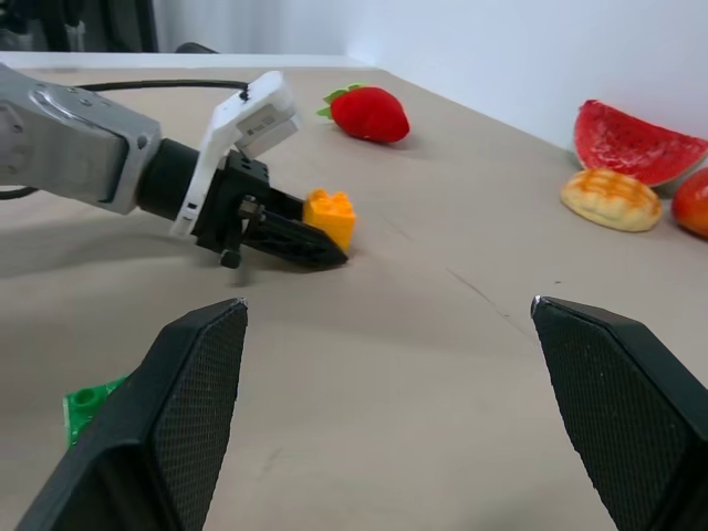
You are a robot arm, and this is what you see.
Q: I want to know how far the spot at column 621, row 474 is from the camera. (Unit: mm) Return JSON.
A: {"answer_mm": 70}
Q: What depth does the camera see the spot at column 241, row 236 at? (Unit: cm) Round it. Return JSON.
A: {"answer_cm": 27}
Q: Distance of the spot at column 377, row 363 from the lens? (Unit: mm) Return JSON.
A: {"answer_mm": 241}
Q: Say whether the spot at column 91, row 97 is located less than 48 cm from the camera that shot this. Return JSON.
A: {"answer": true}
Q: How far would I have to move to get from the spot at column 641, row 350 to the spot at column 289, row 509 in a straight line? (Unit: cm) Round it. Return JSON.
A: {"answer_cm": 15}
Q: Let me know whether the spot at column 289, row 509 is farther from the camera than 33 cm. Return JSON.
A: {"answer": false}
